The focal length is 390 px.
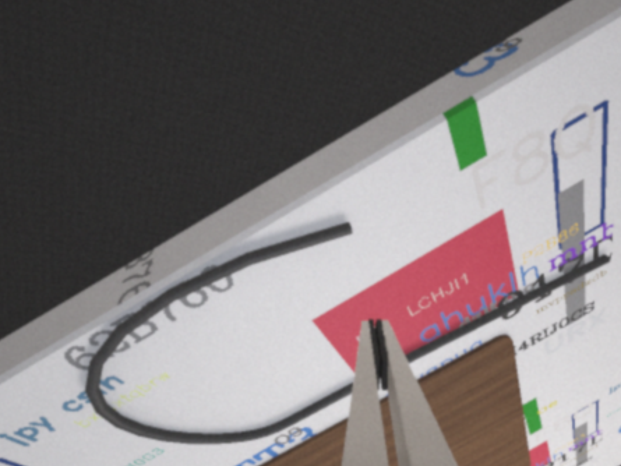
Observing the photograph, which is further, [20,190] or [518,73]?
[20,190]

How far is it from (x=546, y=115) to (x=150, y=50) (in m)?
0.649

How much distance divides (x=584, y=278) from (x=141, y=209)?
743 mm

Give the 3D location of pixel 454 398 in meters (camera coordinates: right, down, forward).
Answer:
(0.088, 0.101, 0.234)

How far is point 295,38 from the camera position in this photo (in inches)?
26.61

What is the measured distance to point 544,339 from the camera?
0.760 ft

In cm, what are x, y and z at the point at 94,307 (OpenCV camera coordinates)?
(-7.9, 2.7, 14.6)

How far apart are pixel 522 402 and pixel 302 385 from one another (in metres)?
0.182

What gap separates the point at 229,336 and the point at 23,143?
690 mm

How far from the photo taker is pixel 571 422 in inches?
12.56

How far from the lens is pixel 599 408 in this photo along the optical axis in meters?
0.320

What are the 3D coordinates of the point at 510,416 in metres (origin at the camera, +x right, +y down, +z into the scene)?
(0.143, 0.131, 0.271)

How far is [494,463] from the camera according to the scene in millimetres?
313

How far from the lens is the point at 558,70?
0.435ft

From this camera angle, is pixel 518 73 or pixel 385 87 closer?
pixel 518 73

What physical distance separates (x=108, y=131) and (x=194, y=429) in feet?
2.079

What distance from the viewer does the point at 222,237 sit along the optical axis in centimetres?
13.9

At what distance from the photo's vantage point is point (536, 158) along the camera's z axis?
15.1 centimetres

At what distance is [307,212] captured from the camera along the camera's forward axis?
0.137 meters

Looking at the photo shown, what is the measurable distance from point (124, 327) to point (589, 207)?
0.669 ft
